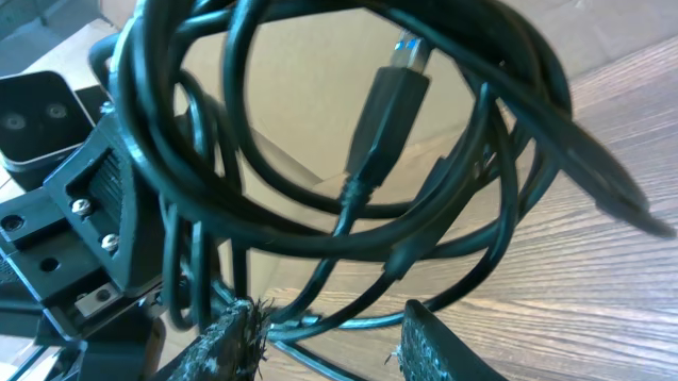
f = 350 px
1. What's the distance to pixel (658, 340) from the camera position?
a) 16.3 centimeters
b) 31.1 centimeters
b
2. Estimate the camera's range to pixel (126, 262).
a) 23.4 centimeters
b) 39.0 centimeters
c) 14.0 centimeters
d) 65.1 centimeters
c
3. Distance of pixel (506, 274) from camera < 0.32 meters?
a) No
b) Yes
a
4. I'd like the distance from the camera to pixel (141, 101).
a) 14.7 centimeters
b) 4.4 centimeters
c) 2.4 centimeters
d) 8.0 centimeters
d
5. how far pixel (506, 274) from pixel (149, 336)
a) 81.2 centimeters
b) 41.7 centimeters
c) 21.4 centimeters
b
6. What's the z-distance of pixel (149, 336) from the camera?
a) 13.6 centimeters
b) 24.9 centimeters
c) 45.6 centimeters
b
